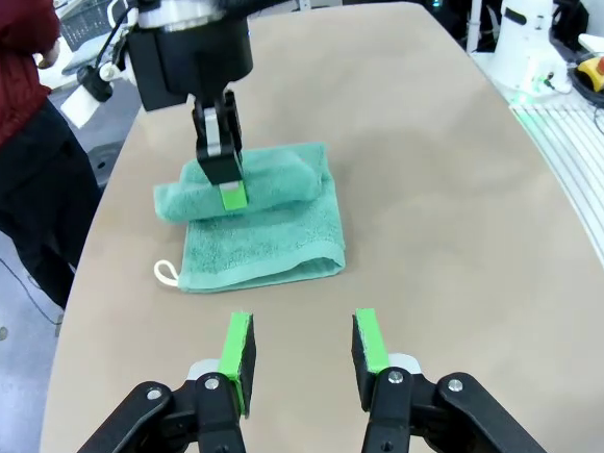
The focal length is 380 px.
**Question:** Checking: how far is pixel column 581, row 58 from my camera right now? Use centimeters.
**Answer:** About 75.7 centimeters.

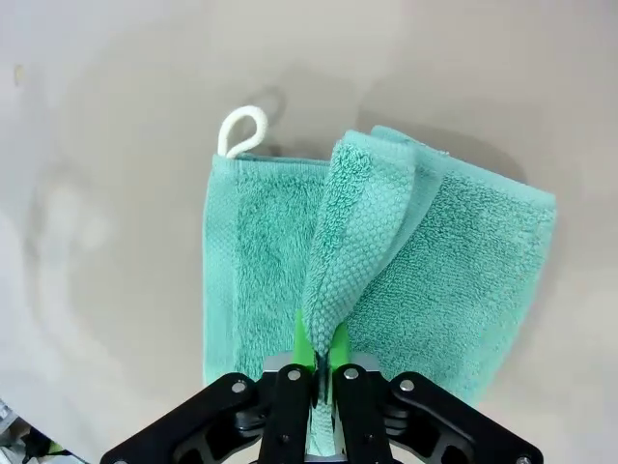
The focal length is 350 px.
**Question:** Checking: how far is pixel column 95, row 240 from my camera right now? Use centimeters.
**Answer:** About 22.3 centimeters.

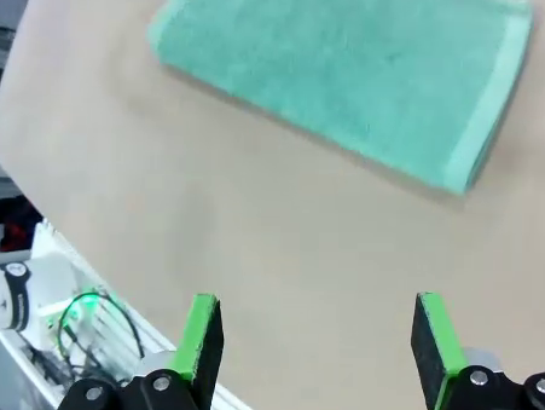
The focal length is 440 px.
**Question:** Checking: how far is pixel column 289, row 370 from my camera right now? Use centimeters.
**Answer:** About 39.6 centimeters.

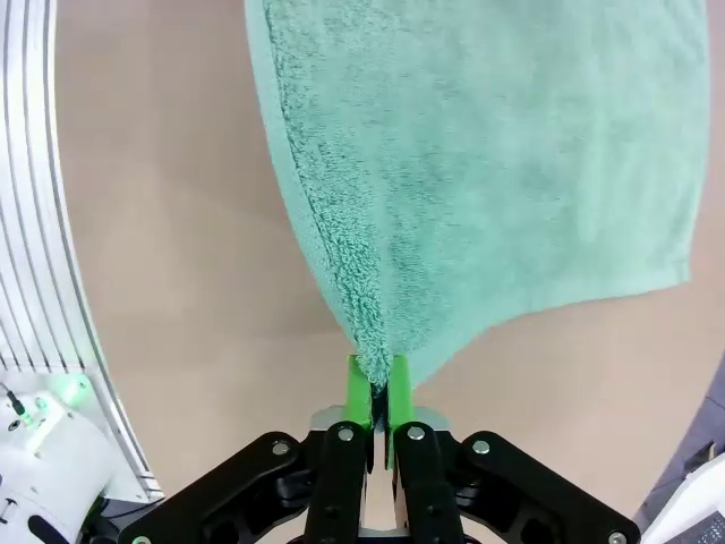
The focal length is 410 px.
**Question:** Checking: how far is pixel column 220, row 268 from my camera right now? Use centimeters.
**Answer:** About 23.3 centimeters.

